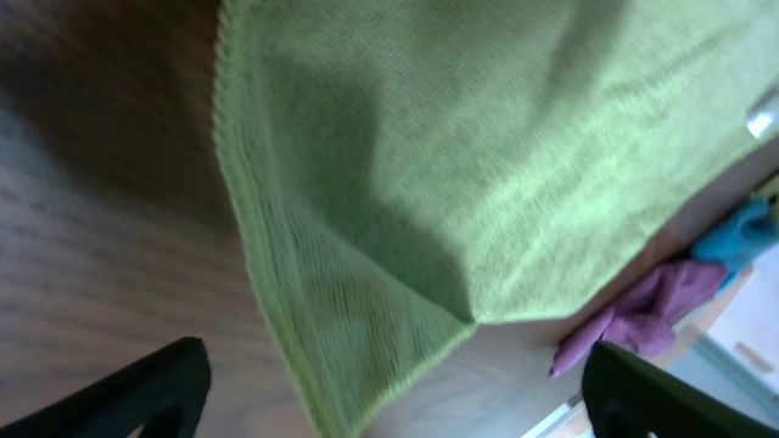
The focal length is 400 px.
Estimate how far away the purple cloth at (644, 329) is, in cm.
39.4
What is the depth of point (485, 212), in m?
0.170
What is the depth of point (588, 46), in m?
0.136
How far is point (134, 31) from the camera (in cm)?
7.2
